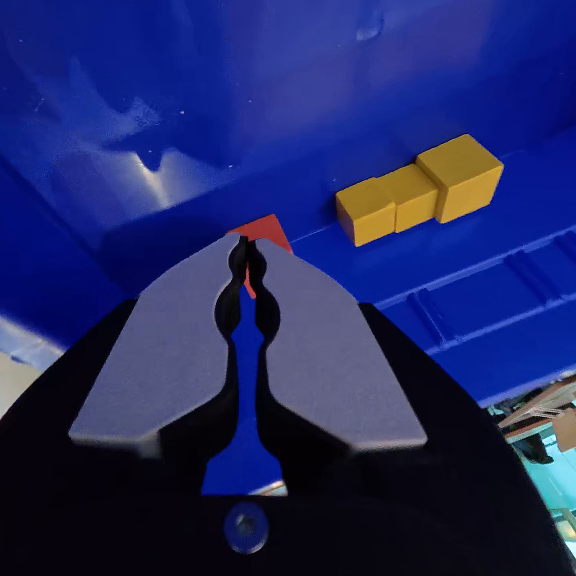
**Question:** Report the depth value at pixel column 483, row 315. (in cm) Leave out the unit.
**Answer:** 17.1

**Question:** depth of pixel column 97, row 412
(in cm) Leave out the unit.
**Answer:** 6.7

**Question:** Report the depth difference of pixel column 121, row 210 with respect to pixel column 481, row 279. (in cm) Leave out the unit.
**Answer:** -3.7

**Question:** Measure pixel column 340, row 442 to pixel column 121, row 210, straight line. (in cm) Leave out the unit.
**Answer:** 12.0

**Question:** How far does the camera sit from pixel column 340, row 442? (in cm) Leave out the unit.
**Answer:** 6.8

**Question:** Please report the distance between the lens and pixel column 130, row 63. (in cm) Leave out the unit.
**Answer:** 10.2

